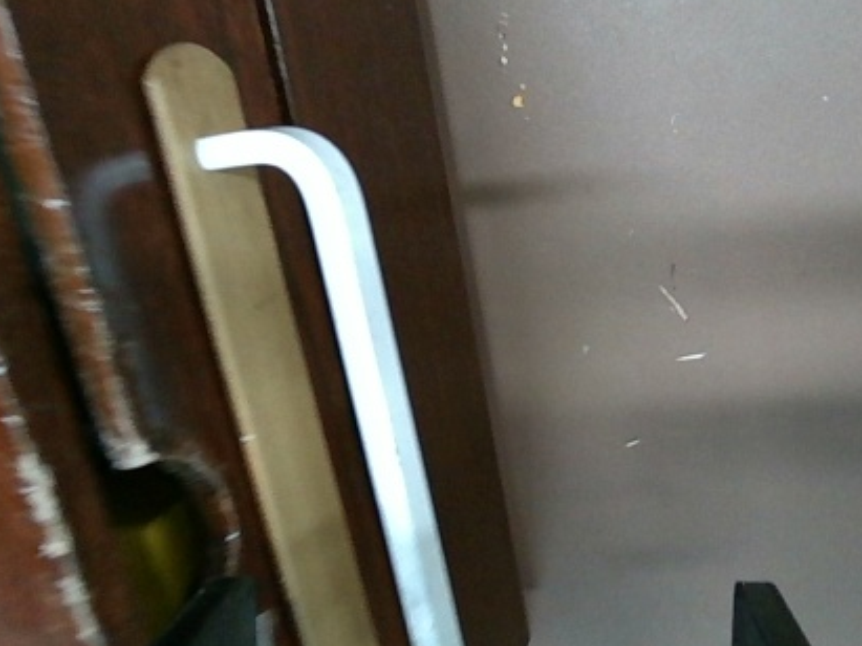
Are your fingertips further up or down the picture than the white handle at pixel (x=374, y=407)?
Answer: down
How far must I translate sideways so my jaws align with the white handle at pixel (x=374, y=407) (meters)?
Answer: left by 0.030 meters
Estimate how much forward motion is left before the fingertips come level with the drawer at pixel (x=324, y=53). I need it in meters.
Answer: 0.086 meters
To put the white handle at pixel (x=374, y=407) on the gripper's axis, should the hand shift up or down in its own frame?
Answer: up
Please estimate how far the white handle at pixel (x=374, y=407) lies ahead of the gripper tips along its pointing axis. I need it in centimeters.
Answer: 2.6 centimeters
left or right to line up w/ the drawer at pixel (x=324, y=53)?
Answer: left
